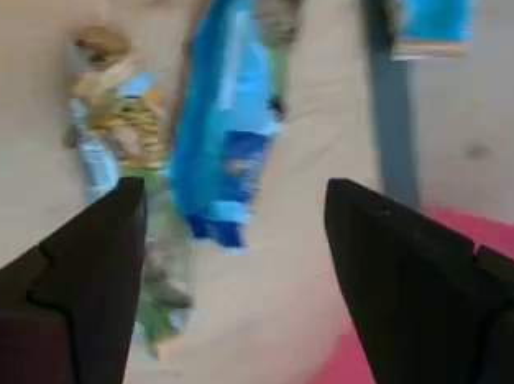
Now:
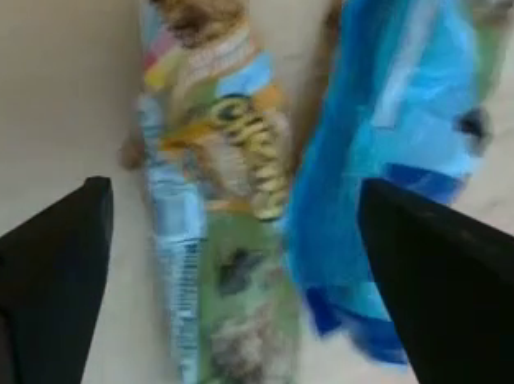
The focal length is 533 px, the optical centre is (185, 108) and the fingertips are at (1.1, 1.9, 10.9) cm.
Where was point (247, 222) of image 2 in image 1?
[141, 171]
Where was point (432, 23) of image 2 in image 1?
[243, 45]
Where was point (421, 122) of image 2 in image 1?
[245, 105]
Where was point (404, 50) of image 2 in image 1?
[230, 62]
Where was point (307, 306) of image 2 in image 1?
[187, 223]
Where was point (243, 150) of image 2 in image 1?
[137, 128]
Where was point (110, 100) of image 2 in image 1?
[52, 105]
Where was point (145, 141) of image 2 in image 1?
[76, 127]
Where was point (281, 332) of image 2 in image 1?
[175, 245]
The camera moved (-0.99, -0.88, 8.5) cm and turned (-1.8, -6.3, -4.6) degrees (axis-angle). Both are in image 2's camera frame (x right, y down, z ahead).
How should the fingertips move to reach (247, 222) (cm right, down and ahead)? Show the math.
Same point in image 1: (141, 171)
Lens distortion: small
Without the rotation = (141, 171) rotated by (1.8, 6.3, 4.6) degrees = (195, 153)
Disparity in y = 153 - 222 = -69 px
Pixels from centre = 153 - 108 = 45 px
Depth = (focal length * move down - pixels from centre * move ahead) / disparity = (533 * (-0.88) - 45 * 8.5) / (-69) = (-469.04 - 382.5) / (-69) = -851.54 / (-69) = 12.3 cm
Right of the camera = (x - centre x) * depth / focal length = (247 - 185) * 12.3 / 533 = 1.4 cm
Down from the camera = (y - centre y) * depth / focal length = (222 - 108) * 12.3 / 533 = 2.6 cm
From the fingertips = (right, down, depth) - fingertips = (1.4, 2.6, 12.3) - (1.1, 1.9, 10.9) = (0.3, 0.7, 1.4) cm
Between the fingers? maybe
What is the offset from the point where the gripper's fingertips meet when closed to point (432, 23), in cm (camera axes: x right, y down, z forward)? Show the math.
Same point in image 1: (243, 45)
Lens distortion: small
Without the rotation = (243, 45) rotated by (1.8, 6.3, 4.6) degrees = (309, 34)
Disparity in x = 309 - 432 = -123 px
Pixels from centre = 309 - 185 = 124 px
Depth = (focal length * move right - pixels from centre * move ahead) / disparity = (533 * (-0.99) - 124 * 8.5) / (-123) = (-527.67 - 1054) / (-123) = -1581.67 / (-123) = 12.9 cm
Right of the camera = (x - centre x) * depth / focal length = (432 - 185) * 12.9 / 533 = 6.0 cm
Down from the camera = (y - centre y) * depth / focal length = (23 - 108) * 12.9 / 533 = -2.1 cm
From the fingertips = (right, down, depth) - fingertips = (6.0, -2.1, 12.9) - (1.1, 1.9, 10.9) = (4.9, -4.0, 2.0) cm
Between the fingers? no
